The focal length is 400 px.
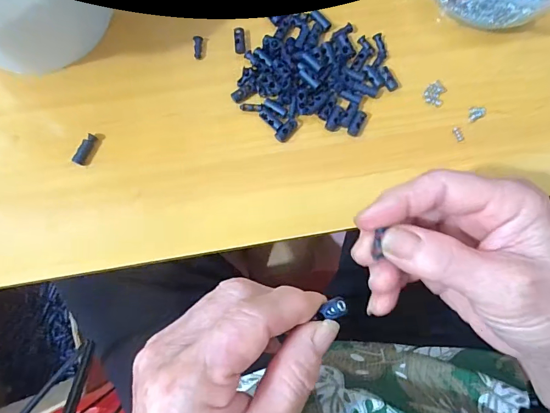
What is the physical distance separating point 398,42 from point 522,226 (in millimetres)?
187

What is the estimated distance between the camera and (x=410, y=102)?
29.8 centimetres

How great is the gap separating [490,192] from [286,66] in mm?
171

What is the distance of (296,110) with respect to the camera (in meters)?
0.291

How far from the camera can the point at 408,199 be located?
187 mm

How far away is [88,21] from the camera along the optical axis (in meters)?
0.276

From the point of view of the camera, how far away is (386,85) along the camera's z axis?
29.9cm

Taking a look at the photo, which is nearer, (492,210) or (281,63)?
(492,210)

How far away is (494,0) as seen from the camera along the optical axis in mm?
300

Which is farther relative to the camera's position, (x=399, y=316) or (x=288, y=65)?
(x=399, y=316)

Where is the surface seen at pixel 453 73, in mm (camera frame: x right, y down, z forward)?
(138, -102, 306)

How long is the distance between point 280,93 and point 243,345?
19.6 centimetres

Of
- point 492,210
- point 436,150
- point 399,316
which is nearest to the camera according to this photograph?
point 492,210

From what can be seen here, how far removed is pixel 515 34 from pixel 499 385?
10.76 inches

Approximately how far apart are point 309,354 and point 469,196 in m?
0.104

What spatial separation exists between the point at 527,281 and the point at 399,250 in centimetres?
5.3

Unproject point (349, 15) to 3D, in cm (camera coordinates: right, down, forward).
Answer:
(5.9, -15.1, 31.4)

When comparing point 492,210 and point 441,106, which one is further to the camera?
point 441,106

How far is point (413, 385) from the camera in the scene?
291 millimetres

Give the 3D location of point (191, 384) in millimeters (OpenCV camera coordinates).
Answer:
(-29, 63, 140)

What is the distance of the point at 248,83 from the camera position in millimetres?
295

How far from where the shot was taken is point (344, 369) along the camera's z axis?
0.290 meters

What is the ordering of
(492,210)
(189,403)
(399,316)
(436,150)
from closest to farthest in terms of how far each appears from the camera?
1. (189,403)
2. (492,210)
3. (436,150)
4. (399,316)
